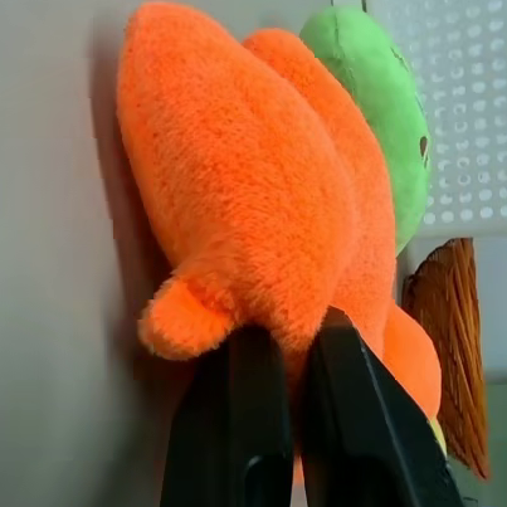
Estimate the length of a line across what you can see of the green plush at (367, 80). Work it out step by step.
Actual span ≈ 7.7 cm
Endpoints: (334, 6), (424, 208)
Span in the image = √((424 − 334)² + (208 − 6)²) = 221 px
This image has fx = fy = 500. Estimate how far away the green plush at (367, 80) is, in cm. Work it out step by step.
Depth = focal length × actual span ÷ span in the image = 500 × 7.7 ÷ 221 = 17.4 cm
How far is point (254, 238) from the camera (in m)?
0.08
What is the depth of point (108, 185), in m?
0.09
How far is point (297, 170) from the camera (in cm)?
8.3
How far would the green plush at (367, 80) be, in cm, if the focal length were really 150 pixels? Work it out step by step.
Depth = focal length × actual span ÷ span in the image = 150 × 7.7 ÷ 221 = 5.2 cm
